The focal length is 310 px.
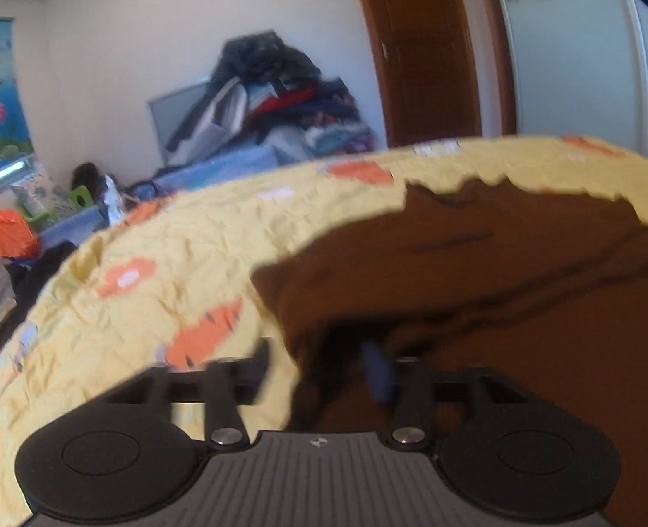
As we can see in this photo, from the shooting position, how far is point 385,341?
174 millimetres

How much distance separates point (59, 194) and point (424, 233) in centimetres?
239.8

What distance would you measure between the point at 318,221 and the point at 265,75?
161.9 centimetres

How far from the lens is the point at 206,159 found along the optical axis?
1.670 meters

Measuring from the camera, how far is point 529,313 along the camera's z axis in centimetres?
17.6

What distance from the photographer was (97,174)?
2040 millimetres

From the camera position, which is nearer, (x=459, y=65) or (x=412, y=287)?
(x=412, y=287)

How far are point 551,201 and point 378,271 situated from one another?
9.94 inches

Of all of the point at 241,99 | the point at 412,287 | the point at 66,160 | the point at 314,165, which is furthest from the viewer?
the point at 66,160

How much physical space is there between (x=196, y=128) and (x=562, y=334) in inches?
73.41

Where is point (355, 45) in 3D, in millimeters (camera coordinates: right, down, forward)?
(235, -1615, 1882)

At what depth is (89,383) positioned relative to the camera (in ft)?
0.632

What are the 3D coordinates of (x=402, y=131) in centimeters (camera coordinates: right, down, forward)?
(62.1, -104.3, 223.6)

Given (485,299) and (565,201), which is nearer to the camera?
(485,299)

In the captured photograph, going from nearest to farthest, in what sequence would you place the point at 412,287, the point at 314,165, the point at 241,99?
the point at 412,287
the point at 314,165
the point at 241,99

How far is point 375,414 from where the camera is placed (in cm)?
14.8

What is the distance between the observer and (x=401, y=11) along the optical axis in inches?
68.57

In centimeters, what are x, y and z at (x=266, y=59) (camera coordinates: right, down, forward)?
(-33.5, -121.2, 153.1)

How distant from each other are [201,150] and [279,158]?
1019 mm

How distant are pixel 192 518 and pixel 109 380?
0.749 feet

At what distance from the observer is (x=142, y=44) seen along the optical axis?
1639 mm

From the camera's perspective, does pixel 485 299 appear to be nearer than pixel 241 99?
Yes

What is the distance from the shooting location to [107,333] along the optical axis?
0.812 ft
